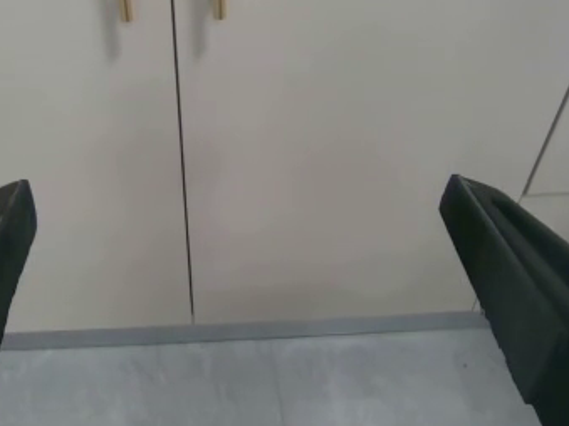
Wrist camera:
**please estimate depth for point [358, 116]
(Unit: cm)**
Around 59.4 centimetres

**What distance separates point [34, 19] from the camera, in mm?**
Around 468 millimetres

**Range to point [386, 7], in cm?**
Around 52.4 centimetres

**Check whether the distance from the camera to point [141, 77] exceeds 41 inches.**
No

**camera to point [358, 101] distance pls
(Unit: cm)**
Around 58.2 centimetres

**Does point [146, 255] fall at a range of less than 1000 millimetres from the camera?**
Yes

